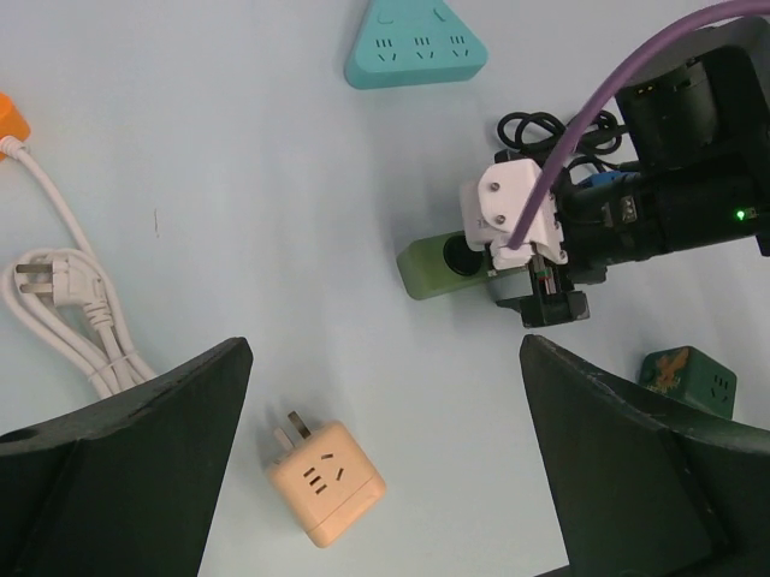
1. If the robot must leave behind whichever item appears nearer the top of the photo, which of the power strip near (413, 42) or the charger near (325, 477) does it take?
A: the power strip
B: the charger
B: the charger
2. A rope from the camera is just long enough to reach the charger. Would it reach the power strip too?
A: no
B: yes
A: no
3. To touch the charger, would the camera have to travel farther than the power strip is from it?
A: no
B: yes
A: no
